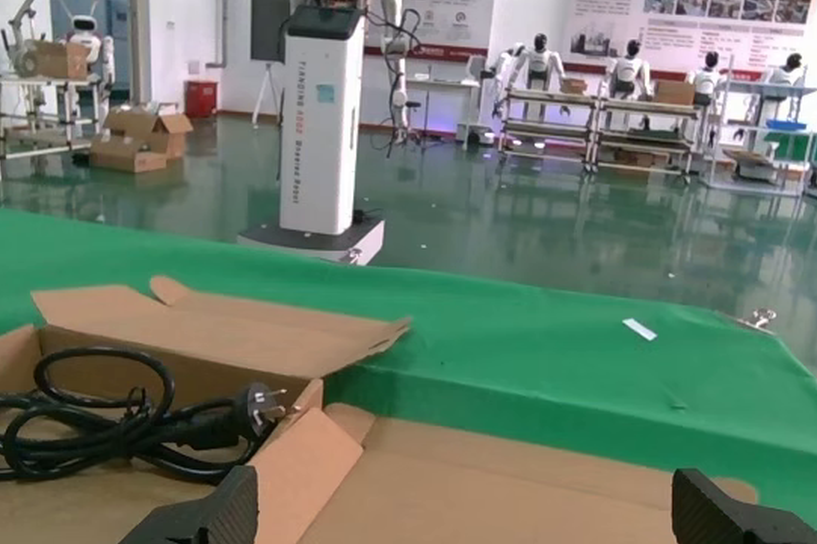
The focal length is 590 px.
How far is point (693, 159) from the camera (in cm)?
590.9
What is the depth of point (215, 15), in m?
6.900
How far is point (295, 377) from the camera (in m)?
0.436
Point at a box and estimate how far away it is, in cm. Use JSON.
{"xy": [669, 92], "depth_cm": 570.1}
